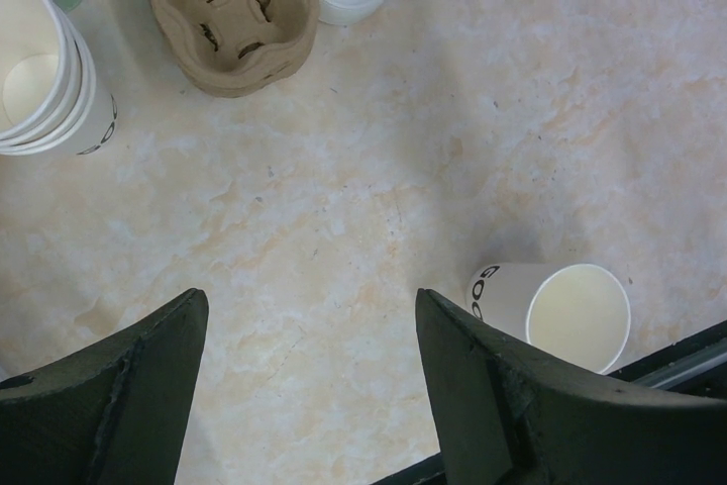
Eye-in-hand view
How far must you still advance to be level with the cup @ <559, 307>?
A. 55 mm B. 121 mm C. 25 mm D. 264 mm
B.
Does the cup @ <559, 307> lie left or right of the jaws?
A. left B. right
B.
